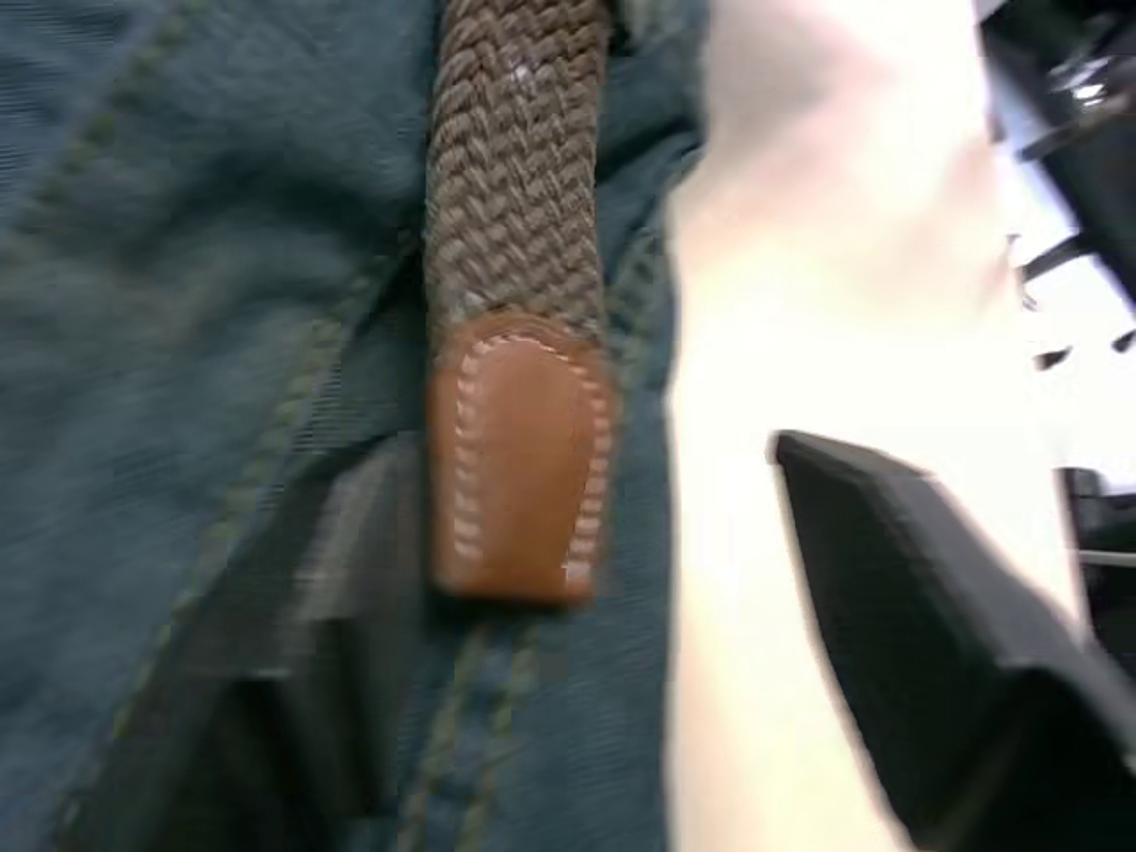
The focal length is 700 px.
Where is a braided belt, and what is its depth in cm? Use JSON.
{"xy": [522, 398], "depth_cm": 9.3}
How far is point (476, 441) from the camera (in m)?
0.090
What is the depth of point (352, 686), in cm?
6.2
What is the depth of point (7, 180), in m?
0.080
